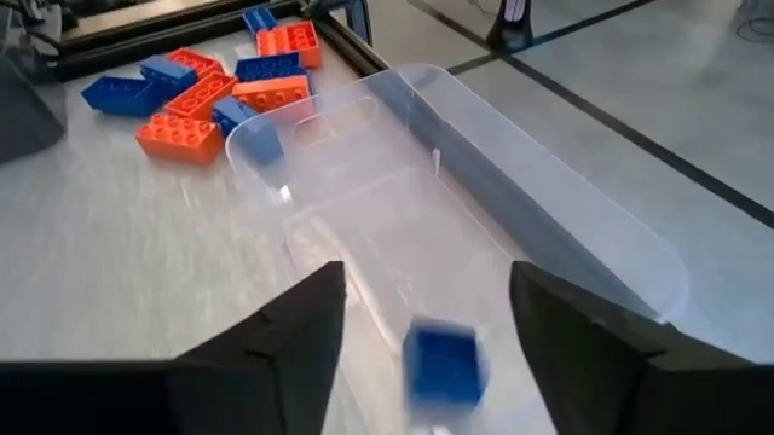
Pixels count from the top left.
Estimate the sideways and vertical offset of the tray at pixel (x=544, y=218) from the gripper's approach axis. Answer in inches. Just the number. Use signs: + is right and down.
+3.3, +1.0
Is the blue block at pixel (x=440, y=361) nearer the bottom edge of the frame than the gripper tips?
yes
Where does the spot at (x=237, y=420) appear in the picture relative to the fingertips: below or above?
below
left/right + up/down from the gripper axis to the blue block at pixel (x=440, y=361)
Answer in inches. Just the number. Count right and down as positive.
+0.6, +2.8
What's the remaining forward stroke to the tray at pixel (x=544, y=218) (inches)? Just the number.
4.8
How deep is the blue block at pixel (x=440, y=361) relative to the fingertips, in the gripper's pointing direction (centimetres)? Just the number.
5.1
